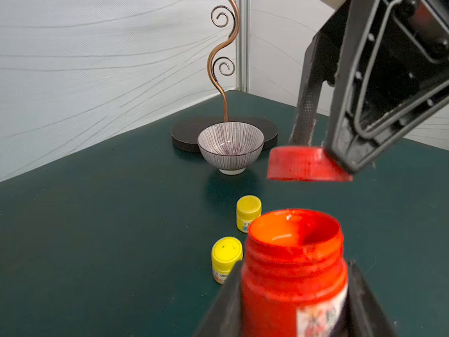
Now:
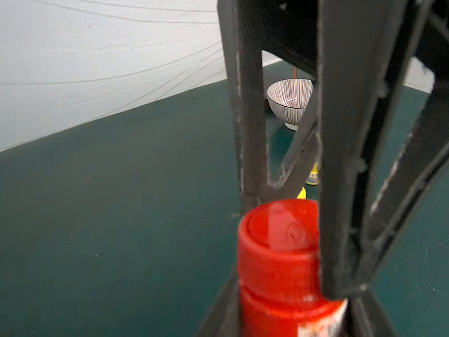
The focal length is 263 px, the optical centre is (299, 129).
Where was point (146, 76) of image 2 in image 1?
[53, 130]
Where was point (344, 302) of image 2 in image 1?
moved
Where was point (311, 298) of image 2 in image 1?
moved
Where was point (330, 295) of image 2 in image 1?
moved
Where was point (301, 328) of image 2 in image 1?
moved
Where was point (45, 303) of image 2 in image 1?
out of view
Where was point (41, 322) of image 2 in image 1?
out of view
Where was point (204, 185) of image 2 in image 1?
[133, 250]
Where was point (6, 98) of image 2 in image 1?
out of view
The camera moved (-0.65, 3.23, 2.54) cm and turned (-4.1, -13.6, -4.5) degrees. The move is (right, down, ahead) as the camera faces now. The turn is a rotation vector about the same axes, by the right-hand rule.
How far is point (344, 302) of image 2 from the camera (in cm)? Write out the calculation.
Match in image 1: it moved, so can't triangulate
Estimated depth: about 7.2 cm
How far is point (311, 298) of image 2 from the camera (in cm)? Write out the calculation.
Match in image 1: it moved, so can't triangulate
Estimated depth: about 6.8 cm
